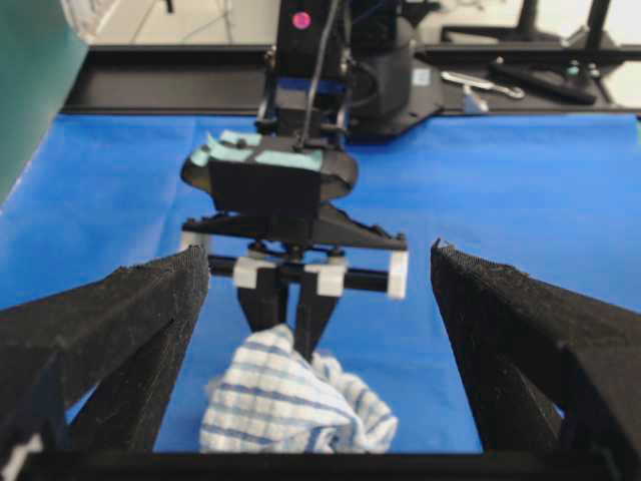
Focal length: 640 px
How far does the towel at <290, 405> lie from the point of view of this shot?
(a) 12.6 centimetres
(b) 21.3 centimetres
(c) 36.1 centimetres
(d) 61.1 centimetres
c
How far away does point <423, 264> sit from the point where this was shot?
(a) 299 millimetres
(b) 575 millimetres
b
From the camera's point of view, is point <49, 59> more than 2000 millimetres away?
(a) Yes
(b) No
b
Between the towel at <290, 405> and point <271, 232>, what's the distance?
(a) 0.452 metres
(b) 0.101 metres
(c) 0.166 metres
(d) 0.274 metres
b
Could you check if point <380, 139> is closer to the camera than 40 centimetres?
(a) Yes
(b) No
b
